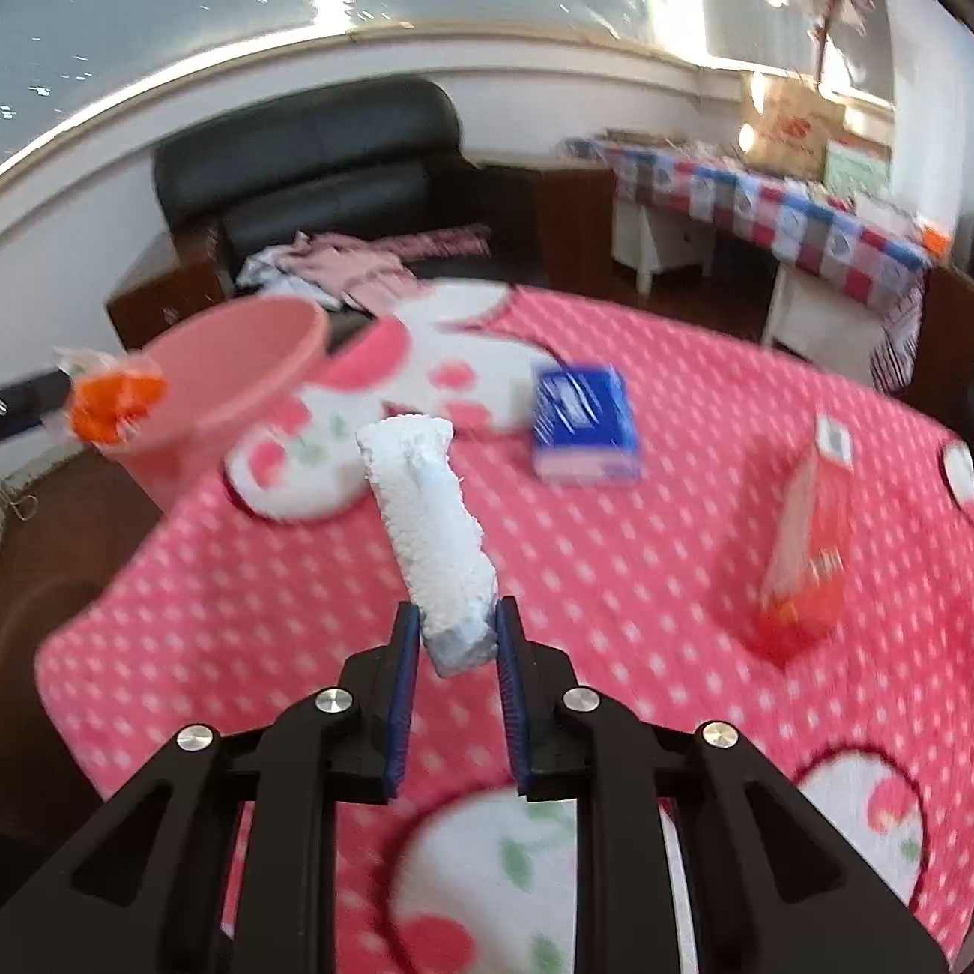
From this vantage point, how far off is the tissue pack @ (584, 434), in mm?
224 mm.
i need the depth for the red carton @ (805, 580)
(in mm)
141 mm.
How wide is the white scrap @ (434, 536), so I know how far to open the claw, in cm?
2.7 cm.
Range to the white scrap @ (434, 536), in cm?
13.6 cm.
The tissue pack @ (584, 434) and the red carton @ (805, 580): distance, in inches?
5.0 in.
